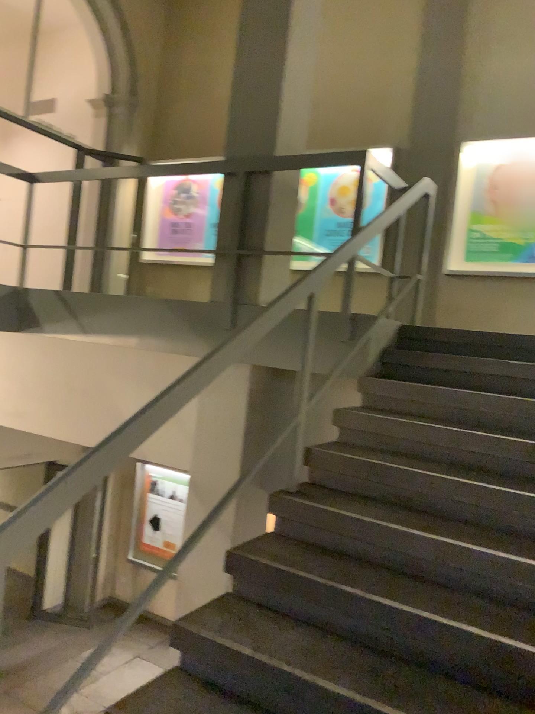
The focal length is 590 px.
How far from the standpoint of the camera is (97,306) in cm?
434

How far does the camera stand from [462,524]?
2242mm

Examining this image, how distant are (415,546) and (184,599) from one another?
1.93 m

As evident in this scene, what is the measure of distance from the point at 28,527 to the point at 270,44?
10.6 feet

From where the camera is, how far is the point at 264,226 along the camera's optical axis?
12.1ft

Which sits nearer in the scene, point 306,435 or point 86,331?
point 306,435

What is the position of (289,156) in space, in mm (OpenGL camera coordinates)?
(141, 1162, -3584)

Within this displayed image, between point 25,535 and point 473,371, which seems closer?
point 25,535

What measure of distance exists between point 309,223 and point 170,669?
8.91 feet

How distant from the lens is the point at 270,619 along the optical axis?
2016 mm

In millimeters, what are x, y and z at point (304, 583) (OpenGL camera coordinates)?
(127, -795, -2025)

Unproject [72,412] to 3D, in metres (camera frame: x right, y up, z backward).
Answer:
(-1.56, -0.51, -4.78)

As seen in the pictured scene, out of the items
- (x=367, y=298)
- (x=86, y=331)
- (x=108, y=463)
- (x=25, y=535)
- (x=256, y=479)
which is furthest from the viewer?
(x=86, y=331)

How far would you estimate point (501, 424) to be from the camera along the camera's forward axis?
269 cm

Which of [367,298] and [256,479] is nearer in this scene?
[367,298]

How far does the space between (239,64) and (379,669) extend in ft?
11.0

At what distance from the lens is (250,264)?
147 inches

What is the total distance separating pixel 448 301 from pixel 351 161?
108 centimetres

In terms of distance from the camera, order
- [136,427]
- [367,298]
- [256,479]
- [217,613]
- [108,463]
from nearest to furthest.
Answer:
[108,463] < [136,427] < [217,613] < [367,298] < [256,479]

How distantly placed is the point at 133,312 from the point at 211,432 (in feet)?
3.40

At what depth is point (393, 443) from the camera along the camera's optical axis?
8.99ft

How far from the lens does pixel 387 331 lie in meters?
3.55

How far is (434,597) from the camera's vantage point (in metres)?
1.97
